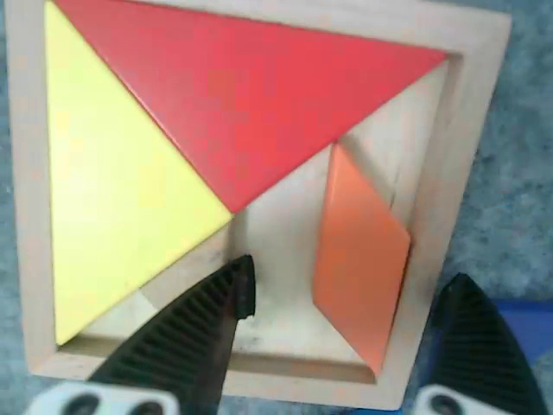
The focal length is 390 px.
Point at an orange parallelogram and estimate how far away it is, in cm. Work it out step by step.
Pixel: (359, 260)
Edge pixels: (316, 254), (404, 267)
Size in the image = sqrt((404 - 316)**2 + (267 - 254)**2) = 89 px
True size ~ 2.7 cm
Depth = focal length * true size / size in the image = 390 * 2.7 / 89 = 11.8 cm
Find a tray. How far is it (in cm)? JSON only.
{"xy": [458, 147], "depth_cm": 11.0}
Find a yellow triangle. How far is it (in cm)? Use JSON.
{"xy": [122, 191], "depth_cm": 11.7}
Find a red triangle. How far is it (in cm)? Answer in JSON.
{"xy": [251, 104], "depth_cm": 10.9}
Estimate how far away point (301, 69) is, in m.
0.106
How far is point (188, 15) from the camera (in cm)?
10.3
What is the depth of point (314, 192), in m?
0.121
